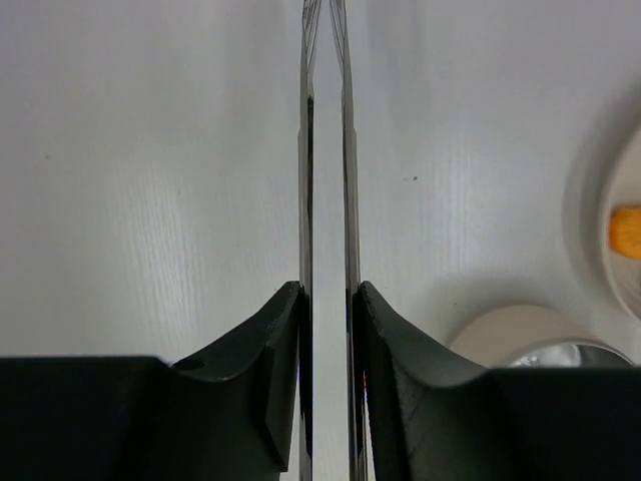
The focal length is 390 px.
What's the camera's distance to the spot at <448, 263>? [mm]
277 millimeters.
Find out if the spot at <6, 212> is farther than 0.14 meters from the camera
Yes.
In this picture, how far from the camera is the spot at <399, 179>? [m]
0.263 meters.
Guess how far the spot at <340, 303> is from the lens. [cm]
28.2 centimeters.
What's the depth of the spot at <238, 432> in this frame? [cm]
5.8 centimeters.
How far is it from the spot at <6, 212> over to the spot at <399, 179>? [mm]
268 millimeters.
